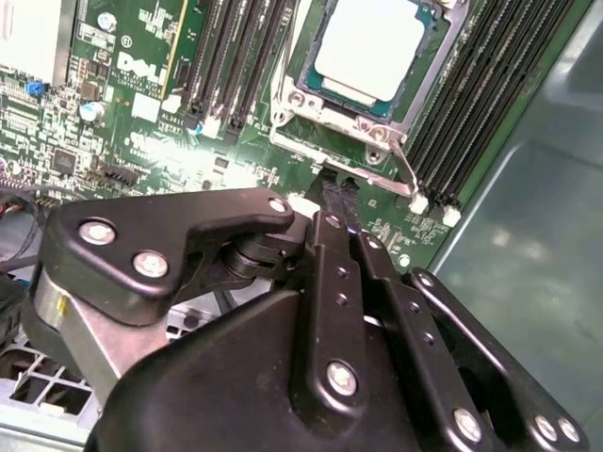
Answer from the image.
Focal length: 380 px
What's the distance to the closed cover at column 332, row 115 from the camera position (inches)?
7.5in.
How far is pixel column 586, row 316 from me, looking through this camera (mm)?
129mm.
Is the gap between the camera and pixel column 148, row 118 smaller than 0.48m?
Yep.
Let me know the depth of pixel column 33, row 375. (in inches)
7.5in.
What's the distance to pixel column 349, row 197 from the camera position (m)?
0.155m.
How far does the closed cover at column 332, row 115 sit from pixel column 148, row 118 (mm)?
97mm.
